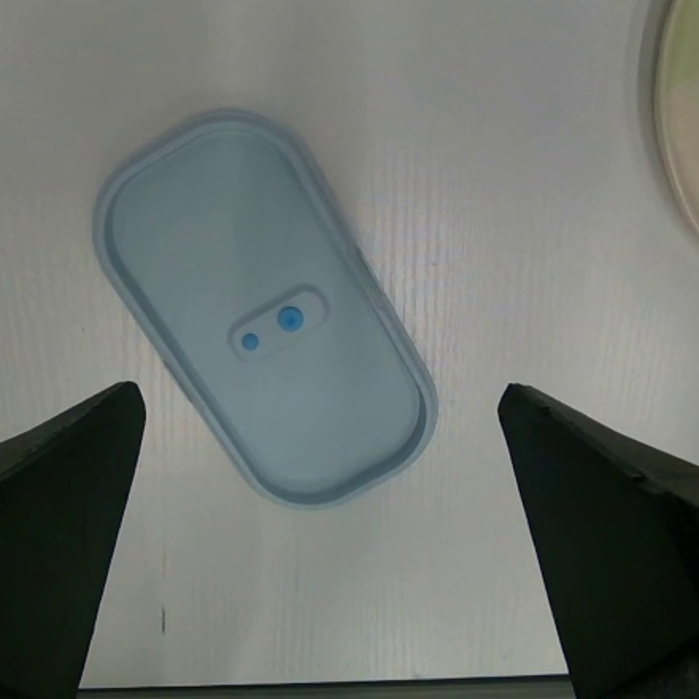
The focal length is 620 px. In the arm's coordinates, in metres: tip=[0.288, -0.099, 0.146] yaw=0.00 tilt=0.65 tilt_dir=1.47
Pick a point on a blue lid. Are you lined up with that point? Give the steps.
Blue lid: at (261, 329)
Where the gripper would land if it went straight down: (308, 301)
Gap right in the image: about -0.021 m
Gap up in the image: about -0.013 m
Image right, in the arm's axes = (cos(yaw), sin(yaw)) = (cos(0.00), sin(0.00)) = (1.000, 0.000)
Image up, in the arm's axes = (-sin(yaw), cos(yaw)) = (0.000, 1.000)
Move = gap right * image right + gap up * image up = -0.021 * (1.000, 0.000) + (-0.013) * (0.000, 1.000) = (-0.021, -0.013) m
Goal = tip + move = (0.288, -0.099) + (-0.021, -0.013) = (0.267, -0.112) m
Distance to move = sqrt((-0.021)^2 + (-0.013)^2) = 0.025 m
Lined up (within 0.02 m)? 0.025 >= 0.02, so no
